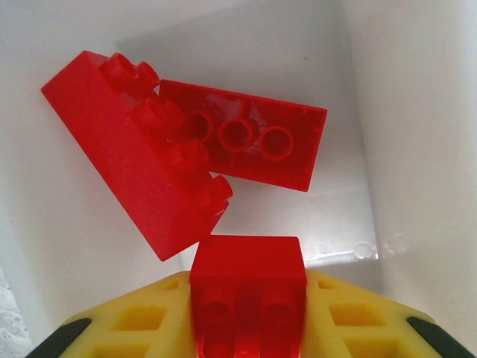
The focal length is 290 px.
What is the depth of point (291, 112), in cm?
11.0
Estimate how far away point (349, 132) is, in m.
0.126
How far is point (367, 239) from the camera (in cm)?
13.6
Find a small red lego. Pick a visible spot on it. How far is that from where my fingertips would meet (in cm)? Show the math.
Where the fingertips would meet: pixel (246, 289), depth: about 9.3 cm
Small red lego: pixel (247, 277), depth: about 7.6 cm
Forward = object depth - fingertip depth = 7.6 - 9.3 = -1.7 cm
Right of the fingertips: about 0.0 cm
Down from the fingertips: about -1.0 cm
Total distance = sqrt(forward^2 + right^2 + down^2) = sqrt((-1.7)^2 + 0.0^2 + (-1.0)^2) = 2.0 cm
